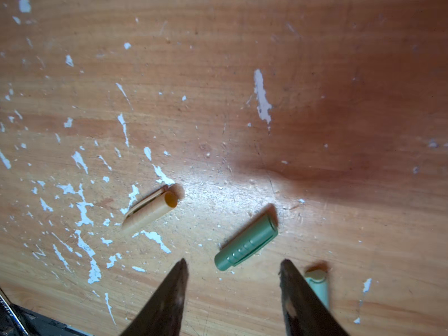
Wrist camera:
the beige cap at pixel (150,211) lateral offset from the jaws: Left by 6.3 cm
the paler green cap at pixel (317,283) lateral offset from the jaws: Right by 5.8 cm
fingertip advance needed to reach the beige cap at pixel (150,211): 5.2 cm
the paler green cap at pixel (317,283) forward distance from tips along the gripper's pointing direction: 1.7 cm
